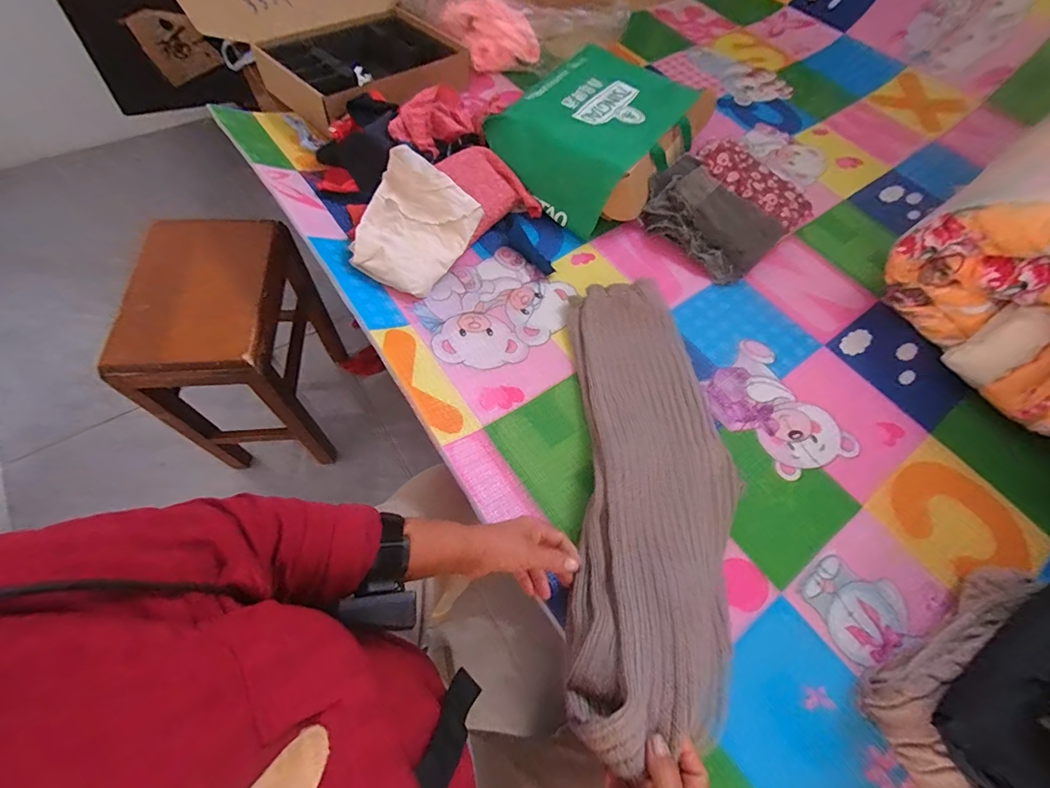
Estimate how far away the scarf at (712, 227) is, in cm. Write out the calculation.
Opposite edges: (653, 177), (761, 259)
Physical span ≈ 24.9 cm
Span in pixels = √((761 - 653)² + (259 - 177)²) = 136 px
Focal length ≈ 450 px
Depth = focal length · physical span / span in pixels = 450 · 24.9 / 136 = 82.4 cm
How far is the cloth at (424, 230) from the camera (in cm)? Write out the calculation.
Opposite edges: (440, 170), (385, 286)
Physical span ≈ 20.4 cm
Span in pixels = √((440 - 385)² + (286 - 170)²) = 128 px
Depth = focal length · physical span / span in pixels = 450 · 20.4 / 128 = 71.7 cm
